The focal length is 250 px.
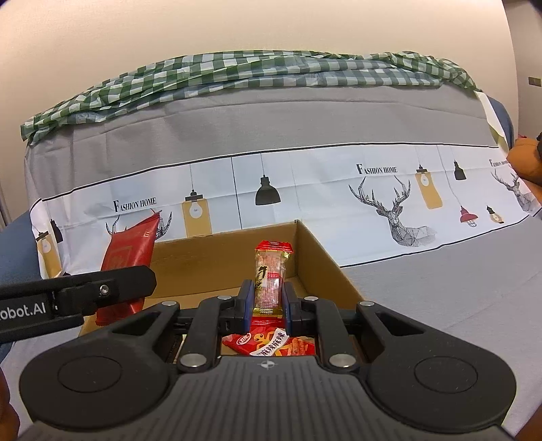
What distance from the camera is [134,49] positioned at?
58.1 cm

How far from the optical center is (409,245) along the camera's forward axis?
52.7cm

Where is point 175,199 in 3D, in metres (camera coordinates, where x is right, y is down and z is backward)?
(-0.217, -0.066, -0.563)

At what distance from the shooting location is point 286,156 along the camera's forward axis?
58.9cm

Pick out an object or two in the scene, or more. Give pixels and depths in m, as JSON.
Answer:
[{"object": "green checked cloth", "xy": [236, 73], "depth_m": 0.541}, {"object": "sofa cover", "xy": [271, 119], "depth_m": 0.578}, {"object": "beige wall", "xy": [236, 24], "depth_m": 0.614}]

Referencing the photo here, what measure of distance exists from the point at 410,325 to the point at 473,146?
982mm

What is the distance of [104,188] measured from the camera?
539 millimetres

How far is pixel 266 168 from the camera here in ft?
1.917

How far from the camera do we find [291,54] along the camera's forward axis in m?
0.643

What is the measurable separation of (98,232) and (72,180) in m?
0.163

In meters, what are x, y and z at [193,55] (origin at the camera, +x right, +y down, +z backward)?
(-0.232, -0.534, -0.629)

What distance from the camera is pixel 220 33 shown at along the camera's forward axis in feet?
2.028

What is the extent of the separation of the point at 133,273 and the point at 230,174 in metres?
0.473

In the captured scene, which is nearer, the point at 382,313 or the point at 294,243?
the point at 382,313

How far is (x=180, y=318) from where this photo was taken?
84mm

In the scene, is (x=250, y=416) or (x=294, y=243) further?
(x=294, y=243)

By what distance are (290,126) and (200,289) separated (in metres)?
0.430

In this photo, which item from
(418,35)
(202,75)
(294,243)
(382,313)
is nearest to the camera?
(382,313)
